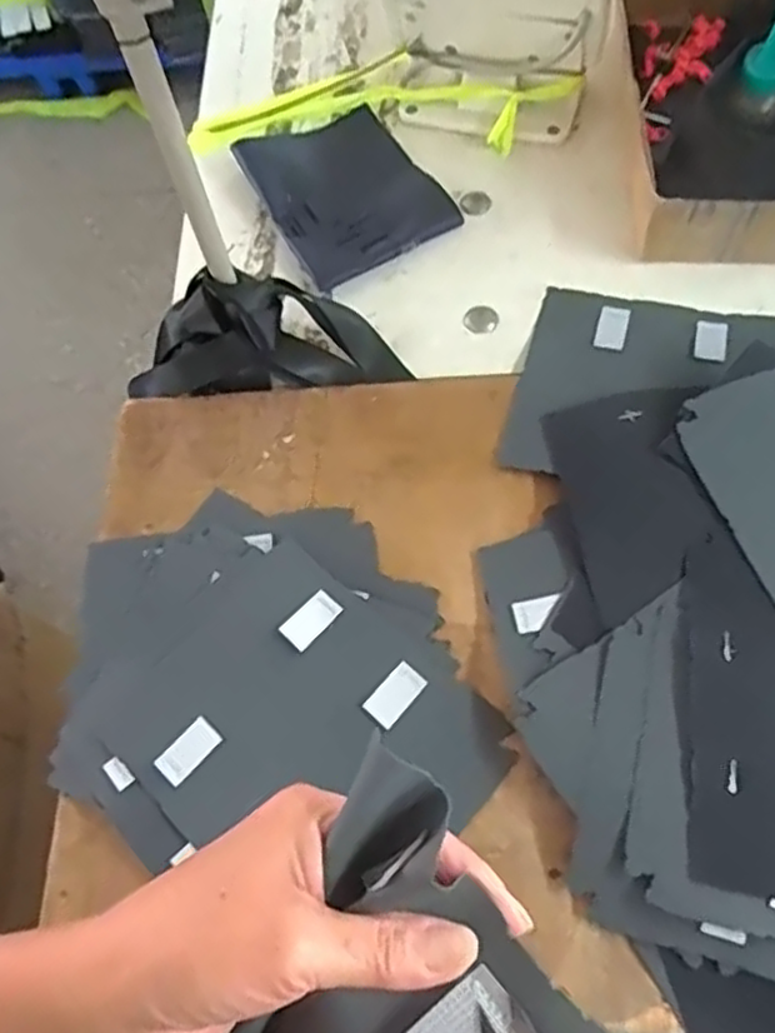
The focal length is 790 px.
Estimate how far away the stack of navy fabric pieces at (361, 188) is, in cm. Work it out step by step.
Edges: (240, 140), (332, 291)
Real span ≈ 14.2 cm
Span in pixels = √((332 - 240)² + (291 - 140)²) = 177 px
Depth = focal length × real span / span in pixels = 790 × 14.2 / 177 = 63.4 cm
